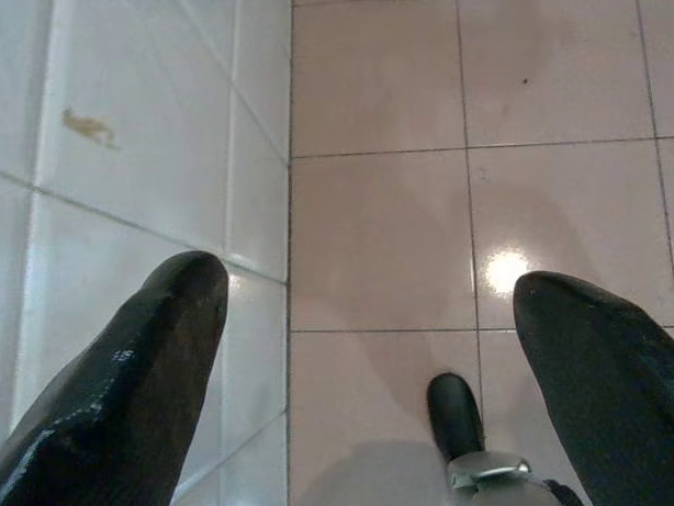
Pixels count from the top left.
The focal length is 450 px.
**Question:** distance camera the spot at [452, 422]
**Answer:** 63.1 centimetres

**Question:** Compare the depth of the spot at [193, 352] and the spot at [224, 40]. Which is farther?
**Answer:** The spot at [224, 40]

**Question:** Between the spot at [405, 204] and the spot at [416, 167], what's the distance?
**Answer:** 6.3 centimetres

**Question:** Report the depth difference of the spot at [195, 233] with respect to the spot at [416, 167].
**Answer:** -29.8 centimetres

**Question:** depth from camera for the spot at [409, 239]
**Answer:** 68.8 centimetres

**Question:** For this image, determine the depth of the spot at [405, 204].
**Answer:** 69.9 centimetres

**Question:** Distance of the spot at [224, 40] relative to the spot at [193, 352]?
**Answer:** 46.9 centimetres

